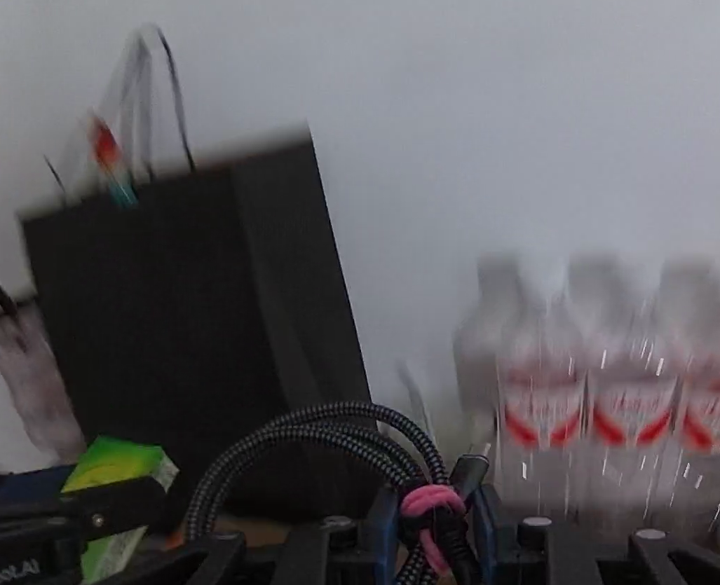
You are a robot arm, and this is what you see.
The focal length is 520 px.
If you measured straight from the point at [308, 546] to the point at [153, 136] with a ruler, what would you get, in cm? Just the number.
39.7

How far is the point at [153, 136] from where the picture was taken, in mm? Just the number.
398

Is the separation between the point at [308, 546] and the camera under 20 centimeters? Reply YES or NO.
YES

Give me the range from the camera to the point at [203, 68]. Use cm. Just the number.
36.7

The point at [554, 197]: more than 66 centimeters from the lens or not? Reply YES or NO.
NO

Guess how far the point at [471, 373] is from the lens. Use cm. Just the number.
37.8

